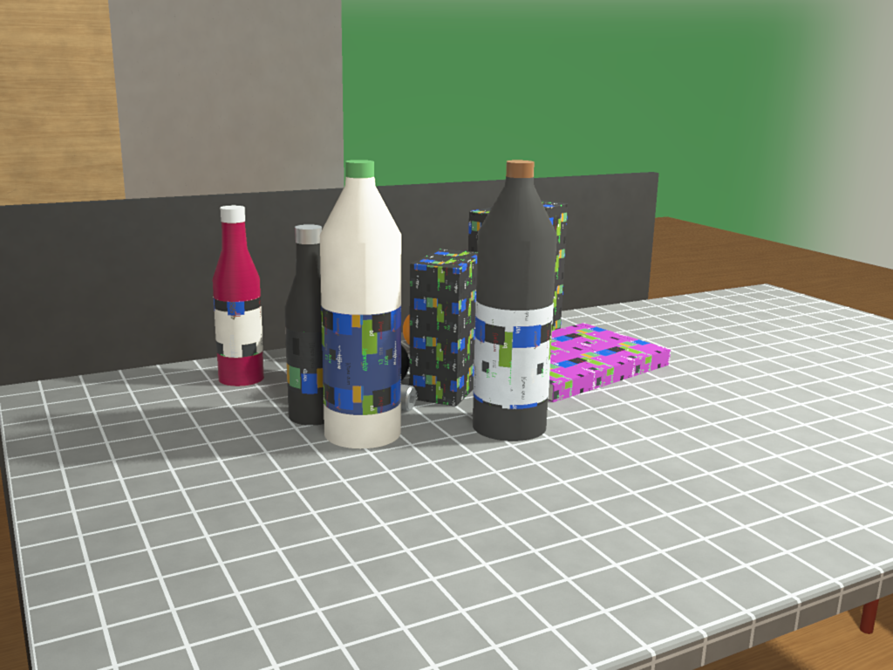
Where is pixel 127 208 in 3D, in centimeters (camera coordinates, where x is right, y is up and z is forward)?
(-54.1, 21.4, 152.2)

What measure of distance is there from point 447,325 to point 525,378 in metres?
0.14

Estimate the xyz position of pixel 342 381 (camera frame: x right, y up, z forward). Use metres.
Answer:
(-0.114, -0.051, 0.979)

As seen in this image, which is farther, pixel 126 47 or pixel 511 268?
pixel 126 47

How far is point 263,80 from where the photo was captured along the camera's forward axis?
18.441ft

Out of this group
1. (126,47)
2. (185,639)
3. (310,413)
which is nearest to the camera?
(185,639)

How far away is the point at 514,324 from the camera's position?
984 mm

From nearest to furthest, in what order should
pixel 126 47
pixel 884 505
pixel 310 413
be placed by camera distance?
pixel 884 505
pixel 310 413
pixel 126 47

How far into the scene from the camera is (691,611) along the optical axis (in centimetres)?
71.3

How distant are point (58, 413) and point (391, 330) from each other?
431mm

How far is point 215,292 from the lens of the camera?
1152mm

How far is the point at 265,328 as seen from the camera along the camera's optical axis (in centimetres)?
169.6

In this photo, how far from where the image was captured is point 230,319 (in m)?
1.15

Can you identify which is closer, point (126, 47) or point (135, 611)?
point (135, 611)

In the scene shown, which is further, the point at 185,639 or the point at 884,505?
the point at 884,505

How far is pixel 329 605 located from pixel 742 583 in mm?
345

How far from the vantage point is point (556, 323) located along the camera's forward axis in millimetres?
1407

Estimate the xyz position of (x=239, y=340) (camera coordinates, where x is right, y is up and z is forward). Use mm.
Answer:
(-268, -7, 1161)

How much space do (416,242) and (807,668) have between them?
3.937ft

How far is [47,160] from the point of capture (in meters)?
2.07

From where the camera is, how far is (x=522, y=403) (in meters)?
1.01

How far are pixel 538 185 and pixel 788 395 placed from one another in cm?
85.6

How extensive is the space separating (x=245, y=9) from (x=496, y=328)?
496.0 centimetres
